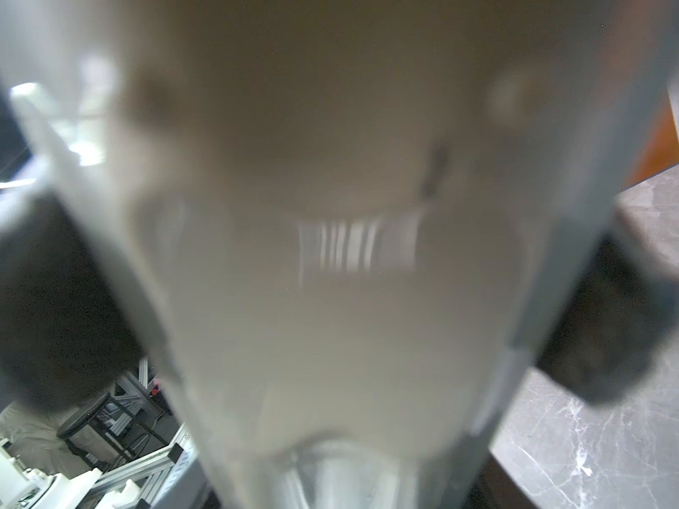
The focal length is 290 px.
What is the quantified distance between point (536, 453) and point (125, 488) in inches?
31.70

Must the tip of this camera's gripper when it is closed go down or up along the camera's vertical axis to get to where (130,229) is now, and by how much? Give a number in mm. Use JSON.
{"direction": "up", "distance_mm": 51}

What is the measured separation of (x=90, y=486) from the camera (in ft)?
2.335

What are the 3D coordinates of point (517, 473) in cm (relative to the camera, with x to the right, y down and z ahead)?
(18.0, 20.6, 28.8)

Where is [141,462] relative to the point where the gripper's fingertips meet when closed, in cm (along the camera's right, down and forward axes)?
(-47.7, 42.1, 62.3)

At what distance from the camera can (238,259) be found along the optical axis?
0.119 ft

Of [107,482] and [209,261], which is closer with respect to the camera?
[209,261]

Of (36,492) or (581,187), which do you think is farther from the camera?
(36,492)

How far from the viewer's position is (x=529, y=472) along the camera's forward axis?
0.282m

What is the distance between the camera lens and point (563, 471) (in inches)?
10.57

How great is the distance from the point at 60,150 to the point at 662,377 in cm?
45.1

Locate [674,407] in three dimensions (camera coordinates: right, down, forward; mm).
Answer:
(310, 132, 258)

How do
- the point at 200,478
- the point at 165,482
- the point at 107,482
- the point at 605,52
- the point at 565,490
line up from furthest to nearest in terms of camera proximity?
the point at 107,482 > the point at 165,482 > the point at 565,490 > the point at 200,478 > the point at 605,52

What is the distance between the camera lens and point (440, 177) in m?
0.034

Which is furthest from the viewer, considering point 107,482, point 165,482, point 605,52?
point 107,482

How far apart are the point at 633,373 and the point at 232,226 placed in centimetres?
4.9

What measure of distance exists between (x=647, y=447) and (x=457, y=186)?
1.231 feet

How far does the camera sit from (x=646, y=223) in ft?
1.445

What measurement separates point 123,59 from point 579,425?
1.362 ft

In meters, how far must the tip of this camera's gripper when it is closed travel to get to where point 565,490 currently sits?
0.301

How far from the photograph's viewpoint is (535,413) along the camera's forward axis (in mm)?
321

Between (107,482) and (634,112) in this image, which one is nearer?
(634,112)

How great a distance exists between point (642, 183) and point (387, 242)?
0.761 meters

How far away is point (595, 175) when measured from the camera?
0.031m

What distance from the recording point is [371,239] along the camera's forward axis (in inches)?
1.41

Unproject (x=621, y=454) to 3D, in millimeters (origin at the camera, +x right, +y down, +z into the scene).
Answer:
(255, 169, 254)

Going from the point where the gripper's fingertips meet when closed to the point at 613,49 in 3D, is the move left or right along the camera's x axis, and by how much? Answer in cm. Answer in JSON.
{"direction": "right", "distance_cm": 2.4}
